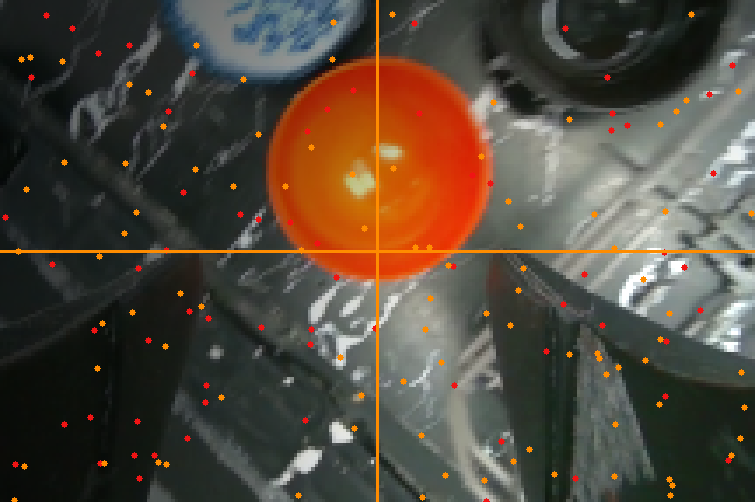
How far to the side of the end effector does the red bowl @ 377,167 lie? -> Right: 1.2 centimetres
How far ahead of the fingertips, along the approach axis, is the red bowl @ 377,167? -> ~13.6 centimetres
